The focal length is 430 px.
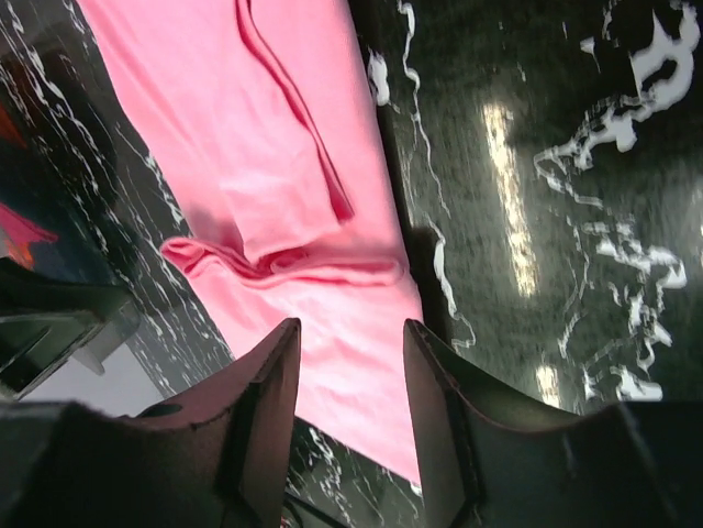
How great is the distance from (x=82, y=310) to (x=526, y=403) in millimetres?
344

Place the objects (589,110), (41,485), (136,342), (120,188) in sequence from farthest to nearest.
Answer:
(136,342) → (120,188) → (589,110) → (41,485)

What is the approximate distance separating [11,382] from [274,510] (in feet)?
1.055

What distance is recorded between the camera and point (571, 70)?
0.472 ft

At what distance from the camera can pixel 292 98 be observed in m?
0.213

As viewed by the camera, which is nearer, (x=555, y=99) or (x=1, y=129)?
(x=555, y=99)

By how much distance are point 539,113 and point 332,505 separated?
565mm

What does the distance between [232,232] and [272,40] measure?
0.481 ft

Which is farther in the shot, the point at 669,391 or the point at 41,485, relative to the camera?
the point at 669,391

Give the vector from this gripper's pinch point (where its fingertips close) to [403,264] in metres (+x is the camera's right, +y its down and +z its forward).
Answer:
(0.027, -0.022, 0.083)

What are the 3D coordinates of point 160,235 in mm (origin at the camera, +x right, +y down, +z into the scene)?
(-198, -33, 434)

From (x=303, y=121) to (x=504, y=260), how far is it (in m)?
0.120

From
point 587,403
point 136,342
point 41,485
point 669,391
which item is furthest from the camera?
point 136,342

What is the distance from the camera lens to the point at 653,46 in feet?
0.419

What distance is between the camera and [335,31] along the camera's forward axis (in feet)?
0.600

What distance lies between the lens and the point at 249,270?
0.963 ft

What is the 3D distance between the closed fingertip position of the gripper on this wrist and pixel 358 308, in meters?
0.125

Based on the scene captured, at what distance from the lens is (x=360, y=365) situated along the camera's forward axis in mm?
313

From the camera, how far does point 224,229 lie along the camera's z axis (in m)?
0.320

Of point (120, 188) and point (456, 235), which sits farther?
point (120, 188)

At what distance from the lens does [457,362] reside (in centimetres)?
10.0

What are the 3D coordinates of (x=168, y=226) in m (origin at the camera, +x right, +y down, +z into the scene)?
(-0.179, -0.041, 0.410)

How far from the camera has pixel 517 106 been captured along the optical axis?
6.31 inches

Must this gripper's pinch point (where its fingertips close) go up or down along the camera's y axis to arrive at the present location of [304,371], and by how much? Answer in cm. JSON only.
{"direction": "down", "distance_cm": 6.3}

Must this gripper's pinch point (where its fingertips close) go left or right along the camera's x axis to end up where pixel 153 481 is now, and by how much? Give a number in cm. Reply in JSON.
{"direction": "left", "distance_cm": 2.1}

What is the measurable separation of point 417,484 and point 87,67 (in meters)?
0.435

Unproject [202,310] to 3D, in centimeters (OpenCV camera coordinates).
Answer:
(-16.9, 4.6, 47.4)
